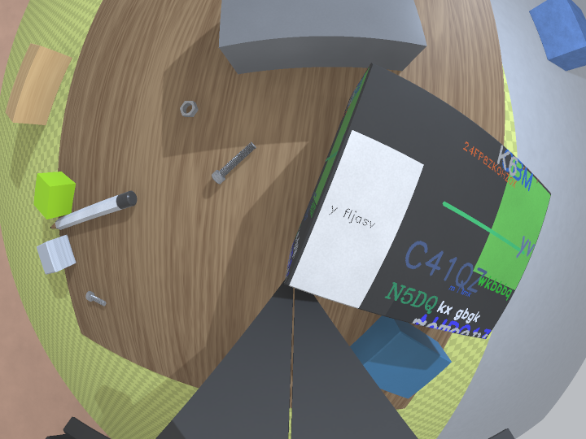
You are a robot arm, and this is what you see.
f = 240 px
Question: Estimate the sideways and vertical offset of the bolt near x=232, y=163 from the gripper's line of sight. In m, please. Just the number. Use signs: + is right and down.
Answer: -0.035, -0.063

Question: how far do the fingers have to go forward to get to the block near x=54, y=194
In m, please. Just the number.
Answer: 0.008

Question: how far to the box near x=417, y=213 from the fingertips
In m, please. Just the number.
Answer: 0.072

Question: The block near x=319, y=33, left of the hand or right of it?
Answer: right

